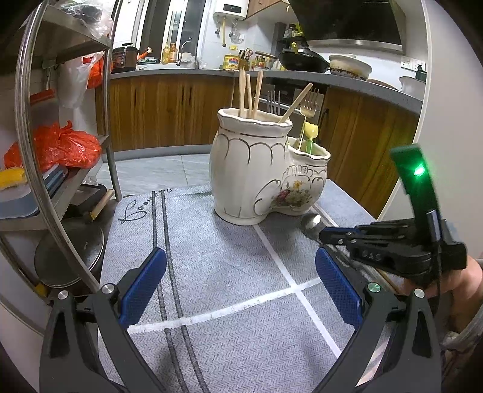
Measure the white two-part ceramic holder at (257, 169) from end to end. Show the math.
True span: about 14.3 cm
Endpoints: (257, 223), (277, 115)
Apparent span = sqrt((277 - 257)^2 + (223 - 115)^2) = 110 px
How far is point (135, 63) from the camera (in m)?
1.12
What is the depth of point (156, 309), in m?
0.13
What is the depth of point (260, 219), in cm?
24.7
